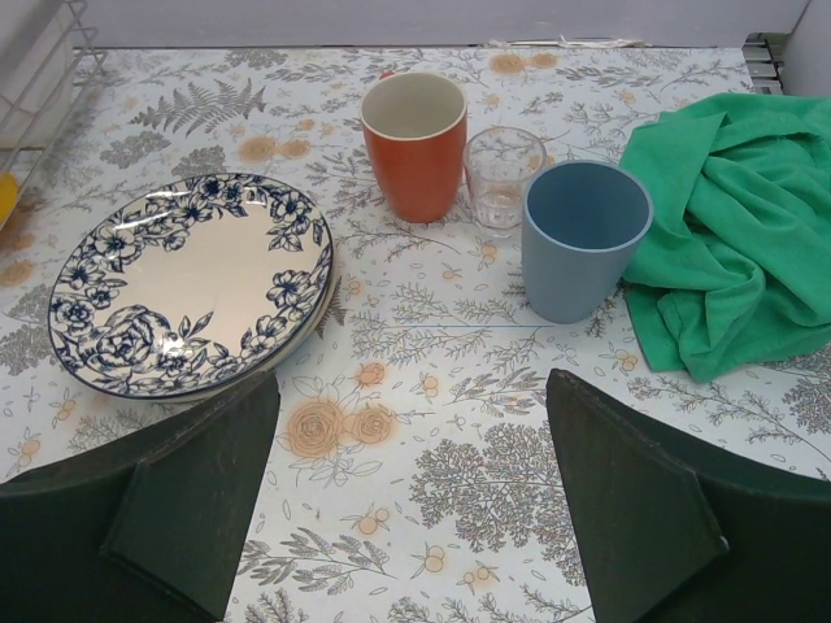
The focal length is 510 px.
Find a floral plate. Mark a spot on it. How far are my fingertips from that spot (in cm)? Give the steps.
Where the fingertips would meet: pixel (411, 383), depth ≈ 14.9 cm
Floral plate: pixel (190, 286), depth ≈ 39.9 cm
Forward = object depth - fingertip depth = 39.9 - 14.9 = 25.0 cm
Right of the fingertips ≈ -17.6 cm
Down from the fingertips ≈ -4.4 cm
Distance = sqrt(forward^2 + right^2 + down^2) = sqrt(25.0^2 + (-17.6)^2 + (-4.4)^2) = 30.9 cm
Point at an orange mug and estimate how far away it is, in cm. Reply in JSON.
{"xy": [414, 143], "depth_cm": 36.1}
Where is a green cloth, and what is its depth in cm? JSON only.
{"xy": [727, 247], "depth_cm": 33.6}
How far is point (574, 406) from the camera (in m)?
0.12
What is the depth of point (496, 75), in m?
0.56
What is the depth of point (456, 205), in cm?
46.2
